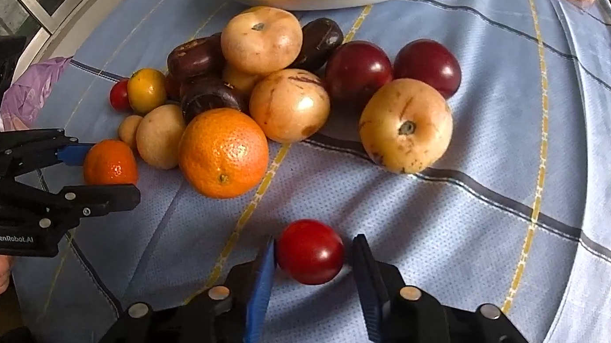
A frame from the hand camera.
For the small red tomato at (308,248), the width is 2.9 cm.
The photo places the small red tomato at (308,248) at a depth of 10.6 cm.
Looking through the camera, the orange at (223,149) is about 11.7 cm away.
